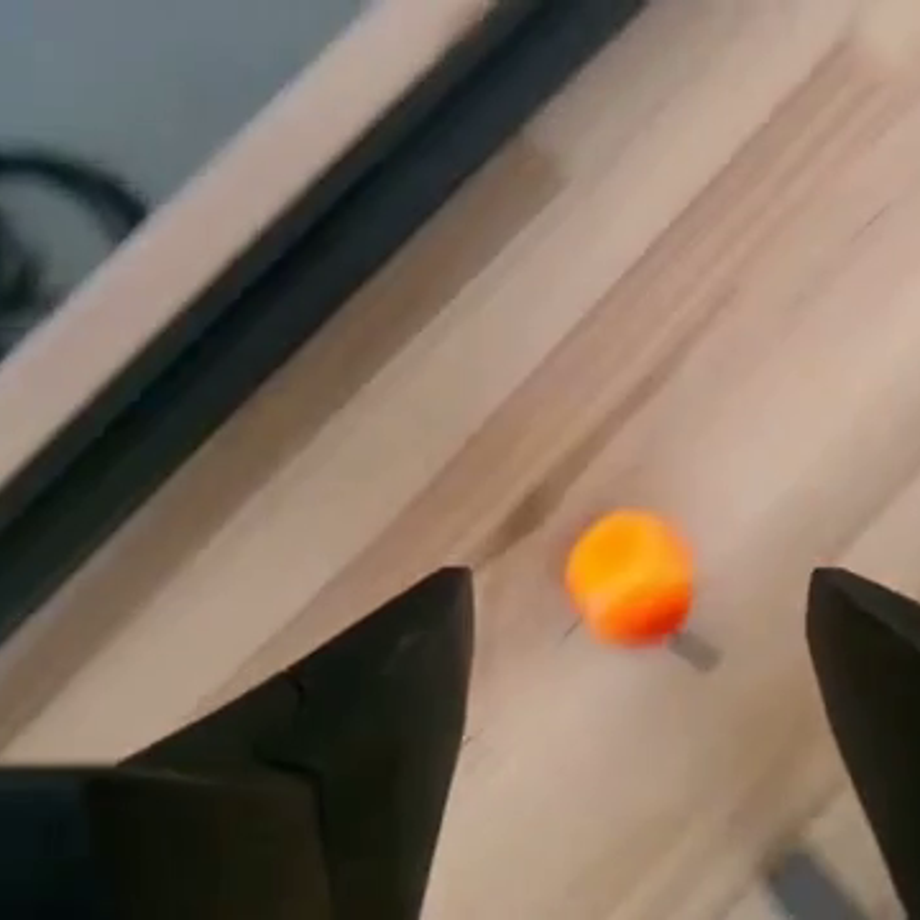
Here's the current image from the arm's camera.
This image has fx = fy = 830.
### What distance is the small orange-yellow toy fruit from the robot's fingertips? Round it. Answer in a sentence.
That's about 0.07 m.

